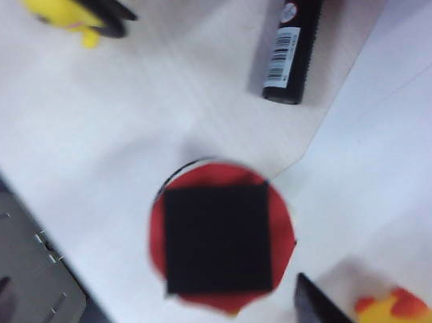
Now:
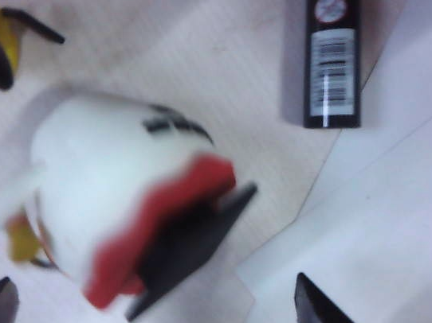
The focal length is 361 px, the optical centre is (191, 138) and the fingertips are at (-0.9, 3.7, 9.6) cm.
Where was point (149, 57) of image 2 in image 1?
[196, 32]
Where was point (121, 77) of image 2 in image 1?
[174, 47]
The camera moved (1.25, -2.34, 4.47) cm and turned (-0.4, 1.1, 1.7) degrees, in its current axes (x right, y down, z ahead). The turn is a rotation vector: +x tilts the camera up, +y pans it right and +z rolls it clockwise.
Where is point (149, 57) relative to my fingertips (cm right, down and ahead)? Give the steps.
In image 1: (196, 32)
Lens distortion: small
With the camera's turn undone = (196, 32) rotated by (0.4, -1.1, -1.7) degrees = (186, 29)
Shift in x = 186 - 149 = 37 px
Pixels from centre = 186 - 191 = -5 px
Depth = (focal length × move right - pixels from centre × move ahead) / shift = (361 × 1.25 - (-5) × 4.47) / 37 = (451.25 - (-22.35)) / 37 = 473.6 / 37 = 12.8 cm
Right of the camera = (x - centre x) × depth / focal length = (149 - 191) × 12.8 / 361 = -1.5 cm
Down from the camera = (y - centre y) × depth / focal length = (57 - 138) × 12.8 / 361 = -2.9 cm
From the fingertips = (right, down, depth) - fingertips = (-1.5, -2.9, 12.8) - (-0.9, 3.7, 9.6) = (-0.6, -6.6, 3.2) cm
Between the fingers? no
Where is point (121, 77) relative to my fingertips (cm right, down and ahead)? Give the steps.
In image 1: (174, 47)
Lens distortion: small
With the camera's turn undone = (174, 47) rotated by (0.4, -1.1, -1.7) degrees = (164, 45)
Shift in x = 164 - 121 = 43 px
Pixels from centre = 164 - 191 = -27 px
Depth = (focal length × move right - pixels from centre × move ahead) / shift = (361 × 1.25 - (-27) × 4.47) / 43 = (451.25 - (-120.69)) / 43 = 571.94 / 43 = 13.3 cm
Right of the camera = (x - centre x) × depth / focal length = (121 - 191) × 13.3 / 361 = -2.6 cm
Down from the camera = (y - centre y) × depth / focal length = (77 - 138) × 13.3 / 361 = -2.2 cm
From the fingertips = (right, down, depth) - fingertips = (-2.6, -2.2, 13.3) - (-0.9, 3.7, 9.6) = (-1.7, -5.9, 3.7) cm
Between the fingers? no
